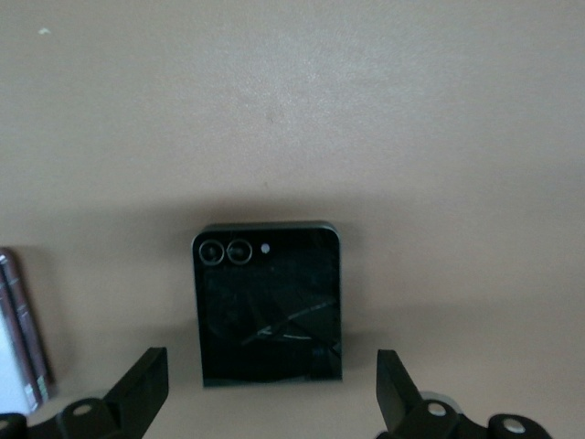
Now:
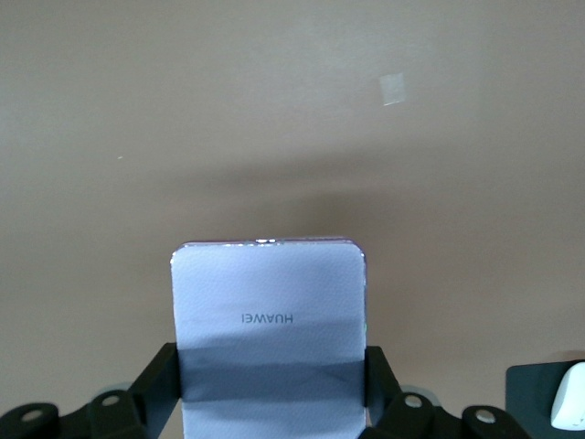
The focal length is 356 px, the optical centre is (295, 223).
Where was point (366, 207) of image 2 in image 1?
out of view
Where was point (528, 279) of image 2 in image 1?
out of view
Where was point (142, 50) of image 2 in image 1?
out of view
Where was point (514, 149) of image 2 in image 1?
out of view
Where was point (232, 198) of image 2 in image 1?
[327, 161]
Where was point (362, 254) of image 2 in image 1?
moved
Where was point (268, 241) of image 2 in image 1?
moved
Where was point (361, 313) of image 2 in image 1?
moved
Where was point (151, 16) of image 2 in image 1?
out of view
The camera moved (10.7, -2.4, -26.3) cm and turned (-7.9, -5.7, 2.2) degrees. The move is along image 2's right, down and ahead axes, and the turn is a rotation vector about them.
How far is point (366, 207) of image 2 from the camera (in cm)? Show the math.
Match in image 1: out of view, so can't triangulate
Depth by eye ~ 42.4 cm
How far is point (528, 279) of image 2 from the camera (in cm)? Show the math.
Match in image 1: out of view, so can't triangulate
Depth by eye ~ 44.2 cm
